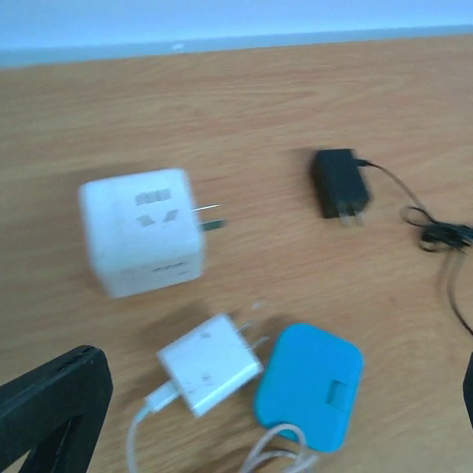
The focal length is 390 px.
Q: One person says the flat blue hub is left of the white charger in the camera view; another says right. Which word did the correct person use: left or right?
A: Right.
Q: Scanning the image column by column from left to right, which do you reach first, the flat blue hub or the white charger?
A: The white charger.
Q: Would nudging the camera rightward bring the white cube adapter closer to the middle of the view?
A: No.
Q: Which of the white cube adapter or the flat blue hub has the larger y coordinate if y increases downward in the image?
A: The flat blue hub.
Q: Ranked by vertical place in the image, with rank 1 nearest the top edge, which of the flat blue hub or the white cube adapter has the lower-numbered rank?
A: The white cube adapter.
